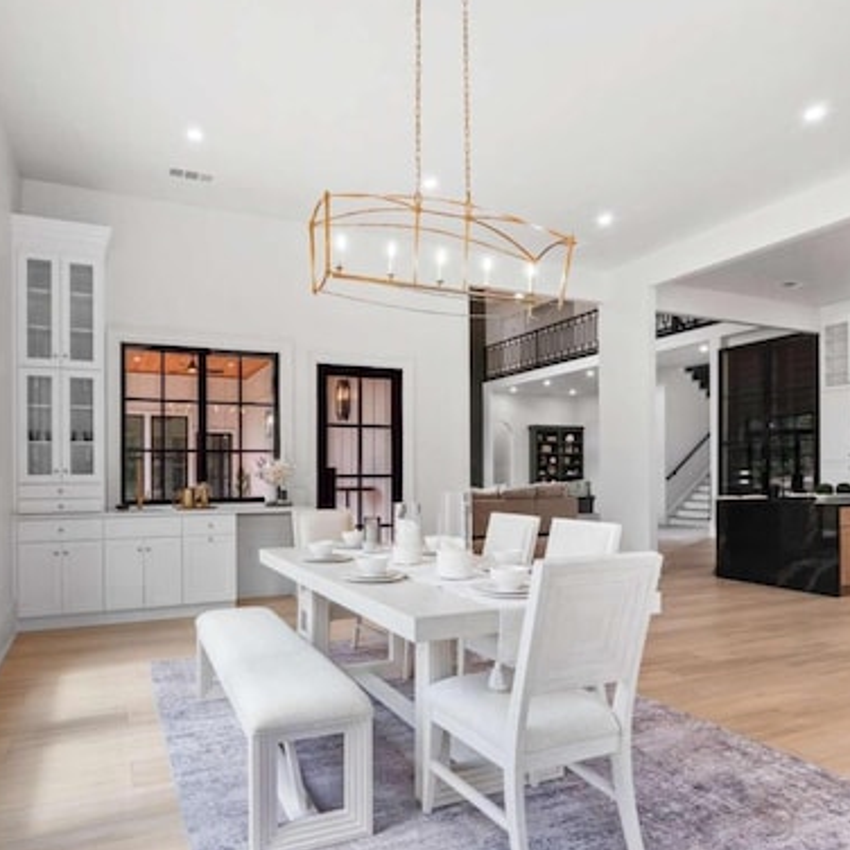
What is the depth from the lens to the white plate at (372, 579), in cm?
258.8
